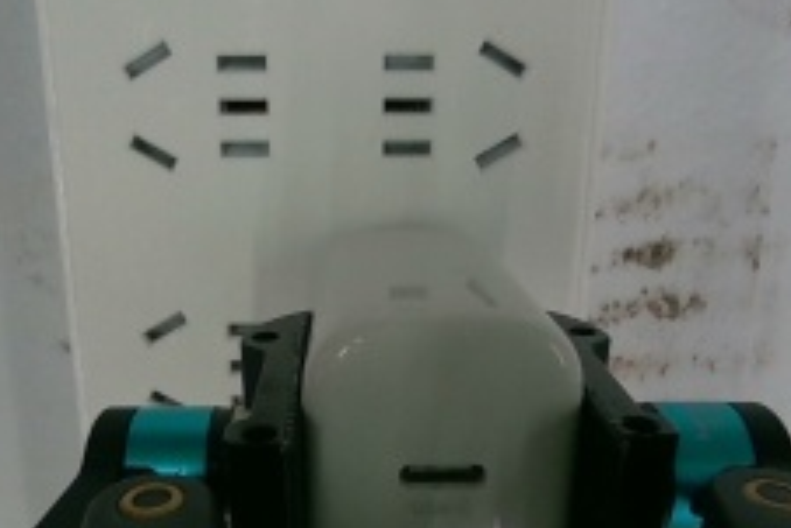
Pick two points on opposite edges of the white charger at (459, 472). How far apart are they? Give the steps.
Physical size ≈ 2.8 cm
Endpoints: (309, 472), (568, 472)
Size in the image = 568 − 309 = 259 px
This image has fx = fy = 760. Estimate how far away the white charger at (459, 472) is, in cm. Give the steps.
Depth = focal length × physical size / size in the image = 760 × 2.8 / 259 = 8.2 cm
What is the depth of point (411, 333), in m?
0.08
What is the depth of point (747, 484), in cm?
7.2
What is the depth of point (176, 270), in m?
0.12
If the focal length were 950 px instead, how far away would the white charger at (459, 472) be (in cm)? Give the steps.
Depth = focal length × physical size / size in the image = 950 × 2.8 / 259 = 10.3 cm
